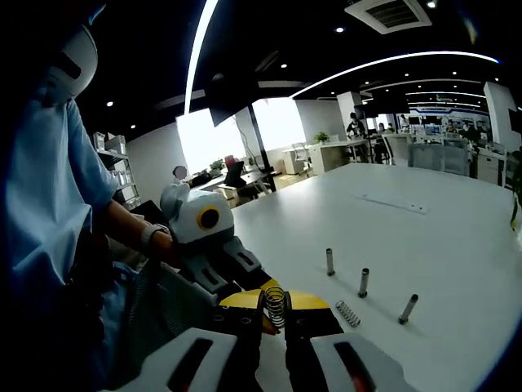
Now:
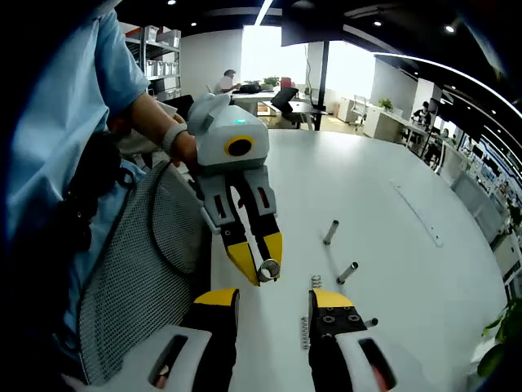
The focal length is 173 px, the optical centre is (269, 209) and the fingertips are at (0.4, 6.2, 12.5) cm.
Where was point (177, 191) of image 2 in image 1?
[171, 284]
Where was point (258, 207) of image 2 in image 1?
[244, 267]
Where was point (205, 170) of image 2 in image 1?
[187, 251]
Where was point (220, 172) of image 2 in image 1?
[201, 252]
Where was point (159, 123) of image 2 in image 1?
[133, 227]
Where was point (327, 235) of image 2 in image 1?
[328, 267]
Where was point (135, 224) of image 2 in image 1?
[144, 318]
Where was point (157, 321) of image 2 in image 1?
out of view
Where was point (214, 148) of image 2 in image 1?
[189, 224]
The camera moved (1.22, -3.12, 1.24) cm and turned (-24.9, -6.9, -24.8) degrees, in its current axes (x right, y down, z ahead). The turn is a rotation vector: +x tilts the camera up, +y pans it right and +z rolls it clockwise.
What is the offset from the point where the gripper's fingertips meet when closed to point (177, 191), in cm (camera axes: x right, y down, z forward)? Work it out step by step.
Match in image 1: (171, 284)
Lens distortion: too large to triangulate
Depth ~ 28.6 cm
Right of the camera ~ -16.9 cm
Down from the camera ~ -3.2 cm
Offset = (right, down, depth) - fingertips = (-16.9, -3.2, 28.6) - (0.4, 6.2, 12.5) = (-17.3, -9.4, 16.1) cm
Would the fingertips close on that exact spot? no
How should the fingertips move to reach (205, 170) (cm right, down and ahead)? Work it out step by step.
Match in image 1: (187, 251)
Lens distortion: too large to triangulate
Depth ~ 16.6 cm
Right of the camera ~ -6.5 cm
Down from the camera ~ -4.0 cm
Offset = (right, down, depth) - fingertips = (-6.5, -4.0, 16.6) - (0.4, 6.2, 12.5) = (-6.9, -10.2, 4.1) cm
Would the fingertips close on that exact spot? no
